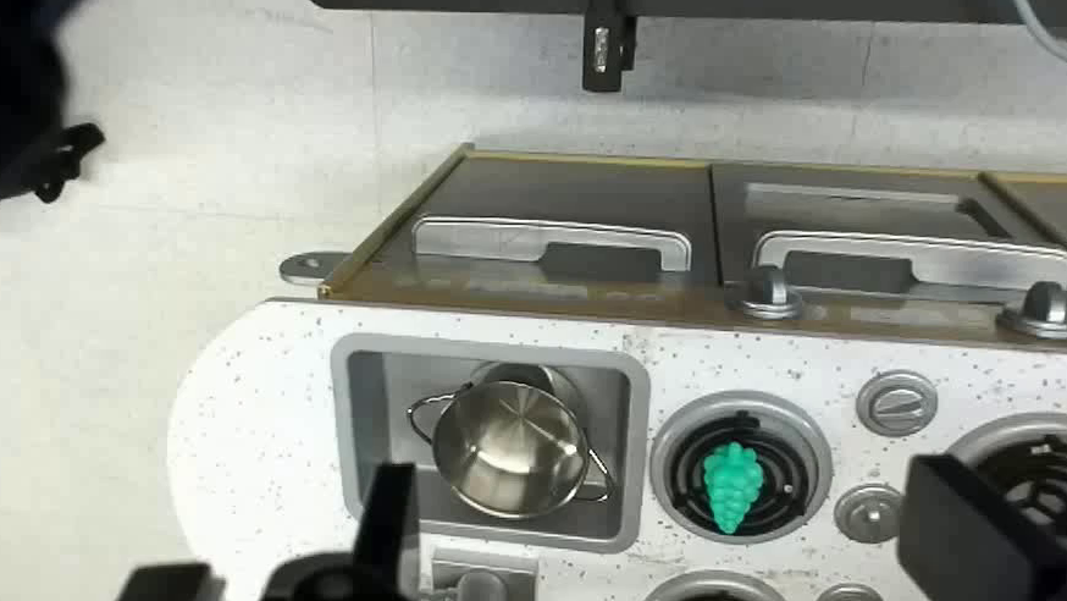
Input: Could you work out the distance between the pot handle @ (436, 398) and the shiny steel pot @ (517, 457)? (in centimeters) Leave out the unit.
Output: 8.7
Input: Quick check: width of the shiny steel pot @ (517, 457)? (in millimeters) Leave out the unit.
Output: 125
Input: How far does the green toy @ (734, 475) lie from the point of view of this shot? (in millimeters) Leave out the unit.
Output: 668
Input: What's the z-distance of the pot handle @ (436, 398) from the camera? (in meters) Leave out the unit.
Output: 0.765
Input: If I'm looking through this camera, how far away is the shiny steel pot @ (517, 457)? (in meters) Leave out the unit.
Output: 0.776
